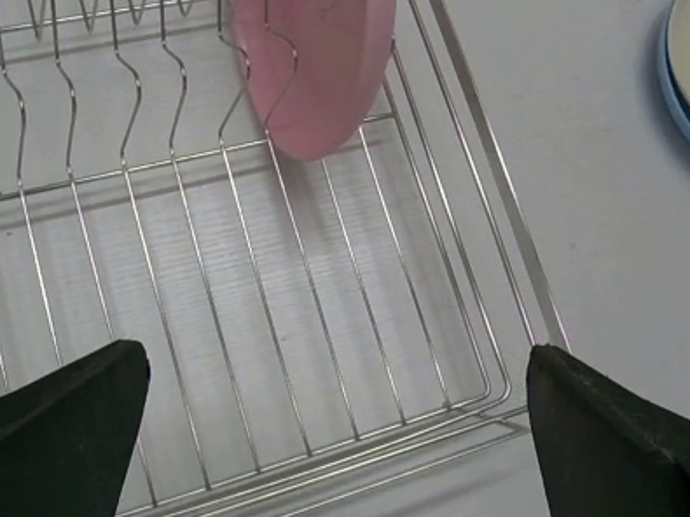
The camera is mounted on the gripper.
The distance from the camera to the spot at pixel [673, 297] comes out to 48.3 centimeters.
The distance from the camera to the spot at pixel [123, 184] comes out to 44.1 centimeters.
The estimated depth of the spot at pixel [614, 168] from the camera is 50.2 centimeters.
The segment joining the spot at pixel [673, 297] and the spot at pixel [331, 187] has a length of 25.6 centimeters.
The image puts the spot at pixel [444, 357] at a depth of 44.6 centimeters.
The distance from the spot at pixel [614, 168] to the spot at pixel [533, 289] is 11.6 centimeters.
